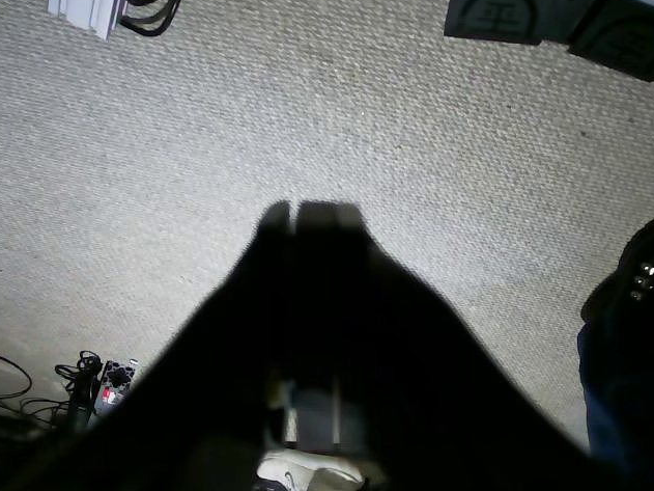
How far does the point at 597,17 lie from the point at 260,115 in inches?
14.49

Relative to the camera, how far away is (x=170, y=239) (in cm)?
87.8

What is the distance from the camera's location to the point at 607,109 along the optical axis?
0.619 m

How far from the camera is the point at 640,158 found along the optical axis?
2.156 ft

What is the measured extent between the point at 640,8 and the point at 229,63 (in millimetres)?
406

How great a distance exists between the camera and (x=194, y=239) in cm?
86.9

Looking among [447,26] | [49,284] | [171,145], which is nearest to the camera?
[447,26]

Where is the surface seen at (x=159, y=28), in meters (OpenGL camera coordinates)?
(-0.182, 0.233, -0.627)

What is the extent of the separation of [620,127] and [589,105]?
4.8 centimetres

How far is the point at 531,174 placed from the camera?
69.6cm

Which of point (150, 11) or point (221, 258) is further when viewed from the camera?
point (221, 258)

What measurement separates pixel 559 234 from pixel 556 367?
0.331 m

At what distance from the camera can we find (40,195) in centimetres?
85.4

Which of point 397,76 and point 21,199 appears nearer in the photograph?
point 397,76

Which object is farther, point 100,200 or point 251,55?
point 100,200

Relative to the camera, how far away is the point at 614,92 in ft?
1.982

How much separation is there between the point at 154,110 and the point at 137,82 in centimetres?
3.9

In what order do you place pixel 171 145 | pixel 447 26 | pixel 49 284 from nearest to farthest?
pixel 447 26 < pixel 171 145 < pixel 49 284

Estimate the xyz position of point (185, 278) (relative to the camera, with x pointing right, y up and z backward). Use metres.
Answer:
(-0.238, -0.057, -0.948)

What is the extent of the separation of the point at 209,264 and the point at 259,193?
0.617 feet

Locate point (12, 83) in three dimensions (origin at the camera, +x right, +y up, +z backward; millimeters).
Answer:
(-391, 200, -717)

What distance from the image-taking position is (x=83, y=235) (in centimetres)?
90.7

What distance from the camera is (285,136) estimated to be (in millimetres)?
708
